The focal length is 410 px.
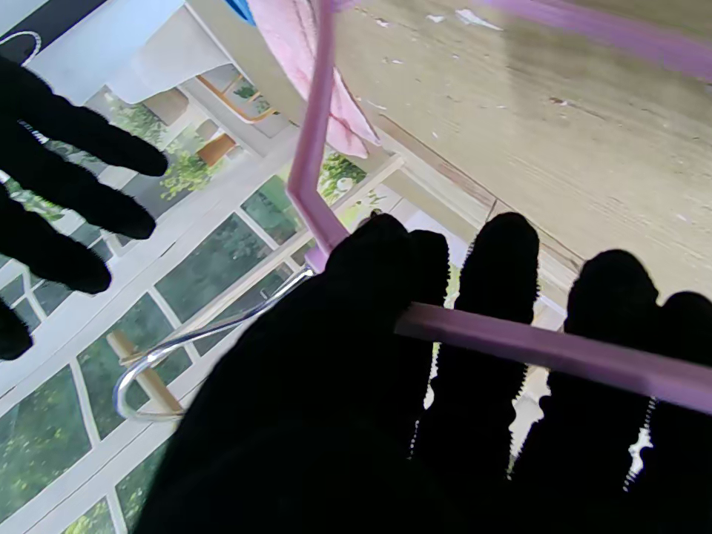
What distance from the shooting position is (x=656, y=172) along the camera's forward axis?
0.197 metres

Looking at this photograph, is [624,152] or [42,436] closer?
[624,152]

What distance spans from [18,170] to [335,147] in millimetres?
511

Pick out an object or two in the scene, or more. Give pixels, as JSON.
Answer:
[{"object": "hanger bar", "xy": [590, 363]}]

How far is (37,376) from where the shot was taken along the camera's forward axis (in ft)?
2.692

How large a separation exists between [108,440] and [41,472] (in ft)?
0.385

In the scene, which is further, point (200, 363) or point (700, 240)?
point (200, 363)

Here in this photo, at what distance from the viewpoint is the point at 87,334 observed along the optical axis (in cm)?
84.3

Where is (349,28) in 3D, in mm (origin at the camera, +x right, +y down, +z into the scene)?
(-4, -203, 348)

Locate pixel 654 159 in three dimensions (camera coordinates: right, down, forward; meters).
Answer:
(0.155, -0.056, 0.192)

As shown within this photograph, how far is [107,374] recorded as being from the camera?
788mm

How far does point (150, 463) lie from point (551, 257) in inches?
26.27

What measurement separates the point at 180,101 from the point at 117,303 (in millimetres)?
506

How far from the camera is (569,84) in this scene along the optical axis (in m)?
0.201

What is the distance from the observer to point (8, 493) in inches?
28.31

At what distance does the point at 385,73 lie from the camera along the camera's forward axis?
0.357 m

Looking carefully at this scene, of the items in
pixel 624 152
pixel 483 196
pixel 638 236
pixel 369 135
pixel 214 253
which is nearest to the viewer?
pixel 624 152

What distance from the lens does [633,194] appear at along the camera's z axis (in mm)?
223
